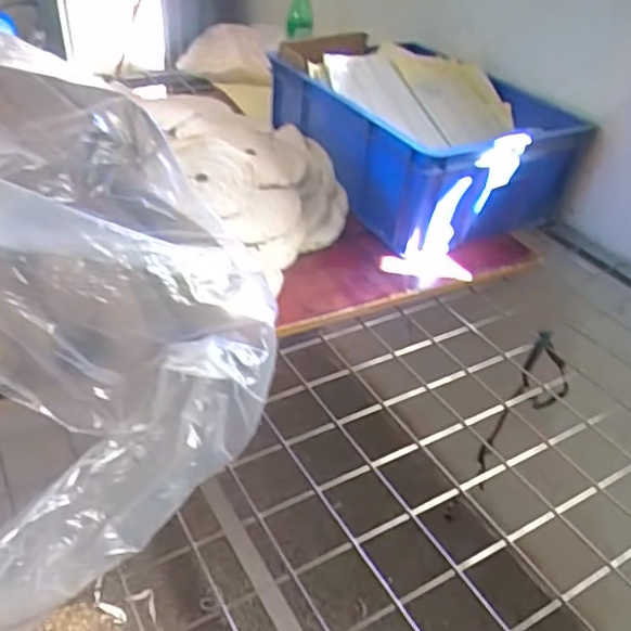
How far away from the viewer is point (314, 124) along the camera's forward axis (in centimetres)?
103.0

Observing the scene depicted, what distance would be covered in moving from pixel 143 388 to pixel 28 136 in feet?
0.95

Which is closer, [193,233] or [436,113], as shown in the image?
[193,233]

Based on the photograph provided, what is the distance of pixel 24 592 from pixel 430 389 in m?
0.46

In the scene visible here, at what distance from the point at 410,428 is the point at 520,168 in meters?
0.42

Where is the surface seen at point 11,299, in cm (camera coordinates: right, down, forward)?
(-24.6, -1.3, 50.9)

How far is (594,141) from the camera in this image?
35.22 inches

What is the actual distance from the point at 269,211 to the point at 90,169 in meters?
0.29

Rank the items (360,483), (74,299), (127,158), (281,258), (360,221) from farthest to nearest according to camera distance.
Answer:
(360,221) > (281,258) > (127,158) > (360,483) > (74,299)

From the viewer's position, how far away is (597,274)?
0.94m

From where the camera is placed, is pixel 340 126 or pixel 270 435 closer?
pixel 270 435

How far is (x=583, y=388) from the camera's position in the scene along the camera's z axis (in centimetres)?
75.8

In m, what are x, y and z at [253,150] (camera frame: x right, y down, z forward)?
(-0.099, -0.263, 1.002)

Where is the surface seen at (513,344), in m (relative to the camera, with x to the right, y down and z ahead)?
(0.261, 0.038, 0.831)

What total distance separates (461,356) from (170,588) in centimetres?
86.8

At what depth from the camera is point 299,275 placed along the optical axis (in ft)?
2.81

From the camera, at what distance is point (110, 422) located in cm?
59.1

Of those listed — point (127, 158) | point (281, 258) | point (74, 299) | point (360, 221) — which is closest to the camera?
point (74, 299)

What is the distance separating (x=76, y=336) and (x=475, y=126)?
28.91 inches

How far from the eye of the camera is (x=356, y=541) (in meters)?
0.58

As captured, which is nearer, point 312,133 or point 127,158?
point 127,158

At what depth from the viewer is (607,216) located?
0.94 metres

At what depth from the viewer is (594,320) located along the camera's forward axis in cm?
89.1
